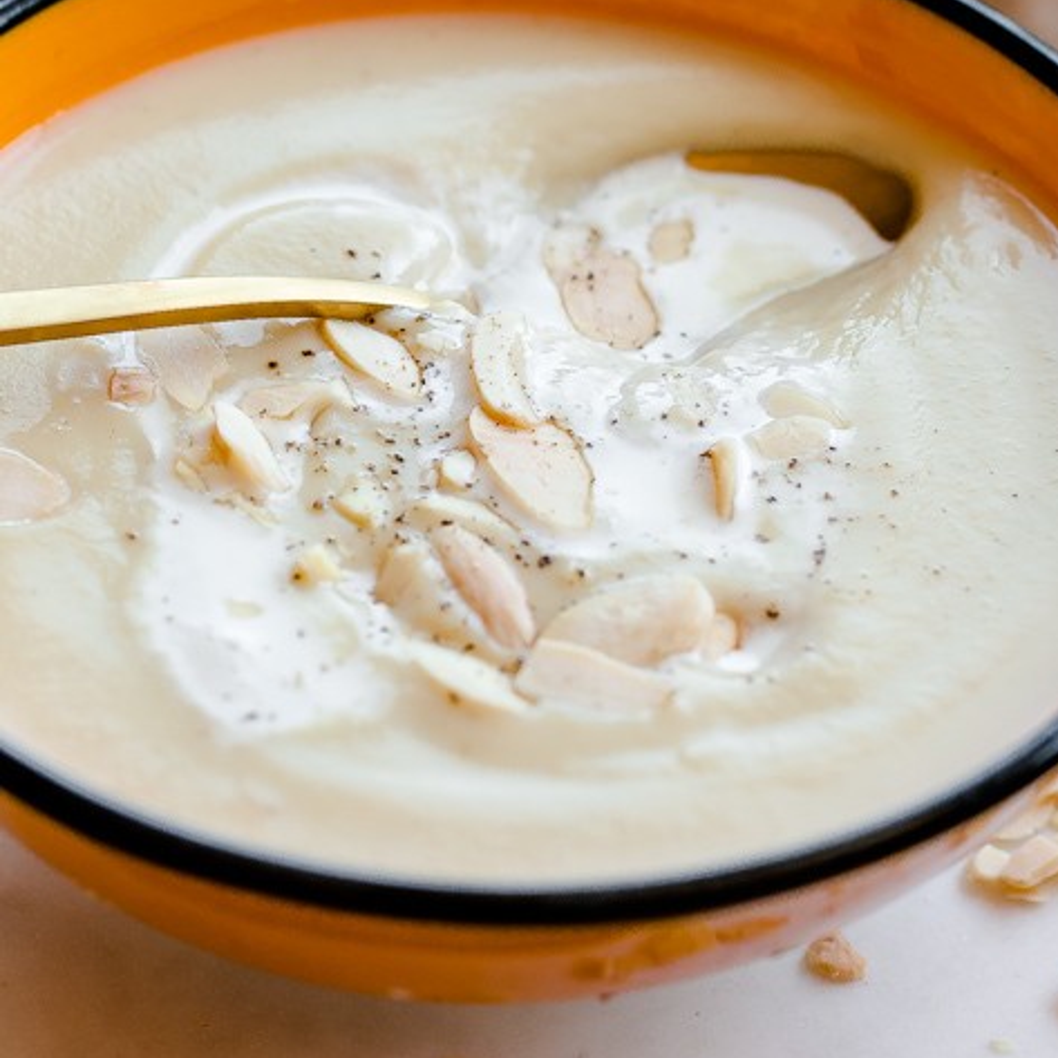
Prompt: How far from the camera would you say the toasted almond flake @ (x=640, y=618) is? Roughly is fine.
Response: Its depth is about 16 inches.

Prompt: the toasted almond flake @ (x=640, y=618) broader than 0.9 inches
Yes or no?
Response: no

